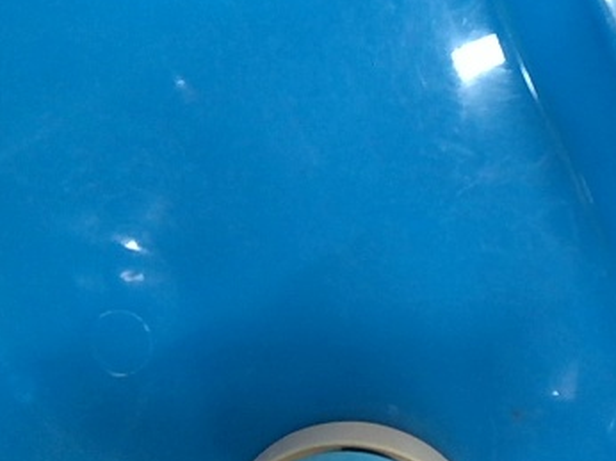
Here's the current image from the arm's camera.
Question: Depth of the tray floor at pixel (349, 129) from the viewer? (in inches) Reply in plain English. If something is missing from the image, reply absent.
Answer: 6 inches or so.

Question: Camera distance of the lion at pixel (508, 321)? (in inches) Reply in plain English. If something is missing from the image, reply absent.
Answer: absent

